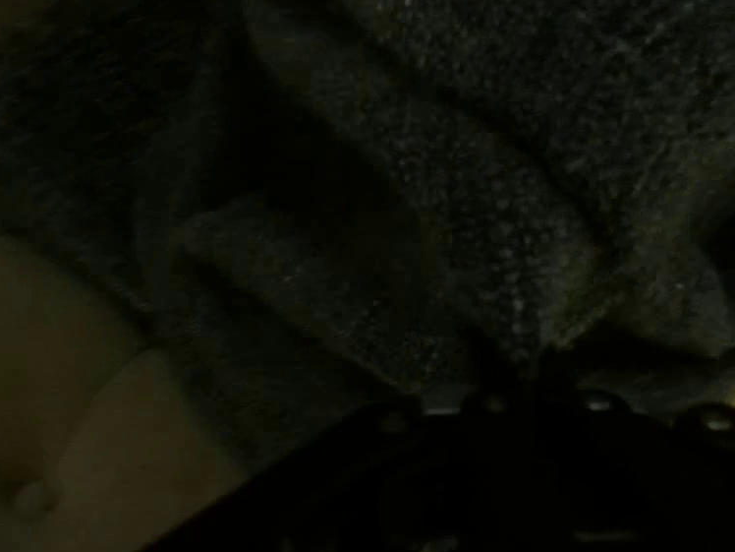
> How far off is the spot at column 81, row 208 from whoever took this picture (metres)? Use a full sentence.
In camera coordinates, the spot at column 81, row 208 has a depth of 0.450 m.
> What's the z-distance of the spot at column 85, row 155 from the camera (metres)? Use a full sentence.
The spot at column 85, row 155 is at a depth of 0.451 m.
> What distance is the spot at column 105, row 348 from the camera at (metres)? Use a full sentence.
The distance between the lens and the spot at column 105, row 348 is 0.438 m.
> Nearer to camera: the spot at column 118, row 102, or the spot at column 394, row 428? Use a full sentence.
Between the spot at column 118, row 102 and the spot at column 394, row 428, the one that comes first in depth is the spot at column 394, row 428.
